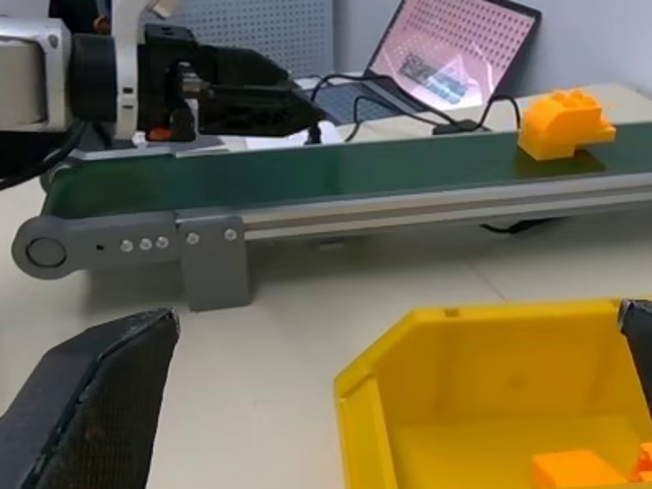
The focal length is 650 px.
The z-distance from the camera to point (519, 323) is 31.5 cm.
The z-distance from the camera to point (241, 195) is 42.6 cm.
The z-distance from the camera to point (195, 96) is 37.7 cm.
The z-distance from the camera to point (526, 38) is 103.4 cm.
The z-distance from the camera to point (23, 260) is 39.4 cm.
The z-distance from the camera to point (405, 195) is 43.2 cm.
